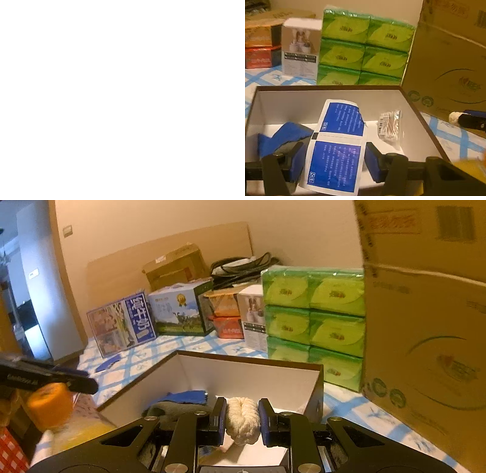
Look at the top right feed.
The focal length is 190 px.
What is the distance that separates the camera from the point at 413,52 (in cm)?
52.6

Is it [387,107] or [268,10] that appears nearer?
[387,107]

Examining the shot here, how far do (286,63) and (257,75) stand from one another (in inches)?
4.73

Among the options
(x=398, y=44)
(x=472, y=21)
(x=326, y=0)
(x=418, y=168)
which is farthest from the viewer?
(x=326, y=0)

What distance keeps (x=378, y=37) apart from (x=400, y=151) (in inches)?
12.34

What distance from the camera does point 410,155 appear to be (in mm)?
421

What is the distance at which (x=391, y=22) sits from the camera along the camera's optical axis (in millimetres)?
504

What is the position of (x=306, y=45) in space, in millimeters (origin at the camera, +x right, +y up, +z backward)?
(-181, 166, -556)

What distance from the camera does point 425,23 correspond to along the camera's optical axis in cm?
46.7

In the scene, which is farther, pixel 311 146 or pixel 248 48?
pixel 248 48

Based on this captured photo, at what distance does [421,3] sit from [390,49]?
0.584 meters

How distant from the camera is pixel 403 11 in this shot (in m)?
0.980

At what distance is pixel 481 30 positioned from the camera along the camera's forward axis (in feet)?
1.336

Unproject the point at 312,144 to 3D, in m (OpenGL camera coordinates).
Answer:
(-0.043, -0.038, -0.149)

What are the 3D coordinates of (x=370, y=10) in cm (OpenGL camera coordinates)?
(4.1, 51.5, -103.9)

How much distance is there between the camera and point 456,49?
1.520 feet

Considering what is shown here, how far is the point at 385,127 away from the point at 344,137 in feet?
1.062

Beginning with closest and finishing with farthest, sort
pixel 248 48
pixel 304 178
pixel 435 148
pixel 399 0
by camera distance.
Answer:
1. pixel 304 178
2. pixel 435 148
3. pixel 248 48
4. pixel 399 0

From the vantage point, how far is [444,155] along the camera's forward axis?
315 millimetres

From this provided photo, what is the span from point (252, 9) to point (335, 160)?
1.279 meters

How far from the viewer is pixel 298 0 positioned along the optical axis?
1.132 meters

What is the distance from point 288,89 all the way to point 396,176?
13.96 inches

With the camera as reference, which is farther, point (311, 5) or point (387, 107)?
point (311, 5)
